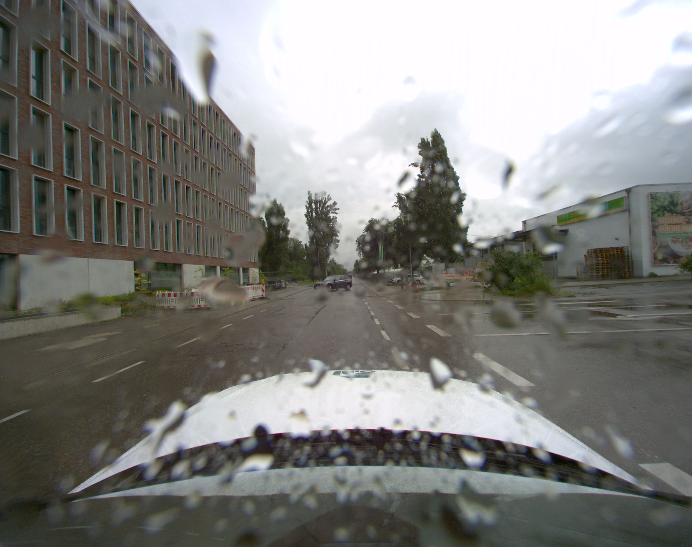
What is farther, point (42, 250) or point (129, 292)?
point (129, 292)

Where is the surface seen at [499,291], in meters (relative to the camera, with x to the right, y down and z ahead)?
(9.30, 1.21, 16.23)

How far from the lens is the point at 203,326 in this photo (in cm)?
884

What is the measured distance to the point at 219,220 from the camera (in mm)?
29540

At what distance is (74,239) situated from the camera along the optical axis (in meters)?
14.4

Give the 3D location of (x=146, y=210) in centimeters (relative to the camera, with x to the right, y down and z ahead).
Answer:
(-1523, -452, 1929)

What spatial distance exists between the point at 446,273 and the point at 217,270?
2361 cm

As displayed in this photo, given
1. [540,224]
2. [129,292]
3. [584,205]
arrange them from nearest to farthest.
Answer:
[129,292] → [584,205] → [540,224]

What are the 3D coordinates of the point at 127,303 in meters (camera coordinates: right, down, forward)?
(-11.71, 1.60, 13.56)

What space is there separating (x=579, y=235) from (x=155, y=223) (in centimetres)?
4110

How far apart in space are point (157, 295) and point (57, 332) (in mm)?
6448

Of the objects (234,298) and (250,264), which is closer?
(234,298)

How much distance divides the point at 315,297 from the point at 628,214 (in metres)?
28.8

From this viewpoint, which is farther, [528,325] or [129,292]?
[129,292]

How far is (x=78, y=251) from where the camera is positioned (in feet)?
47.8

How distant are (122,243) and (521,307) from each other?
25415mm

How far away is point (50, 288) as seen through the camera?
13.2 meters

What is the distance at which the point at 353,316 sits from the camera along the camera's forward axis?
29.1 feet

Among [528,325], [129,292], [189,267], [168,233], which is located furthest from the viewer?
[189,267]

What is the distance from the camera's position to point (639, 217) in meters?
22.4

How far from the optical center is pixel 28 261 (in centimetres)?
1232

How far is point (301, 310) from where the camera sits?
10.6 meters

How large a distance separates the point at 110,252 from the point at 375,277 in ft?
124
